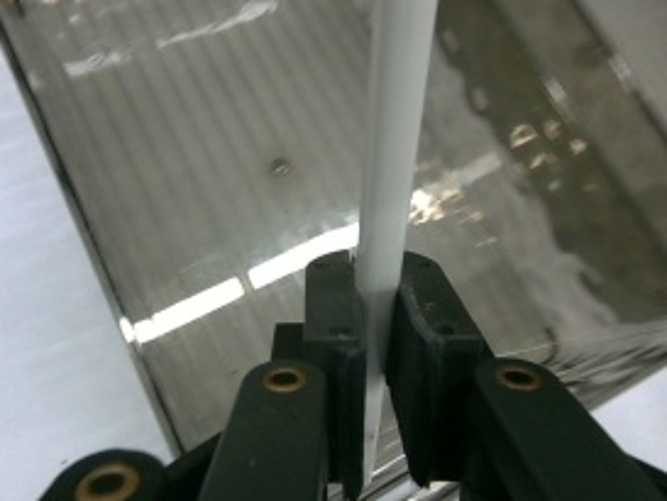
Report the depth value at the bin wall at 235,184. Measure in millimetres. 228 millimetres
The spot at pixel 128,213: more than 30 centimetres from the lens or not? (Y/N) N
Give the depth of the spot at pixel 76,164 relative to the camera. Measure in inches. 8.6 inches
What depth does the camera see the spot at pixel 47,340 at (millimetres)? 199 millimetres
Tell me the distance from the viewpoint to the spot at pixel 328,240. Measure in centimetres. 22.7 centimetres
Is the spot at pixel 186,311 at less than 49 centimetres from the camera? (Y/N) Y
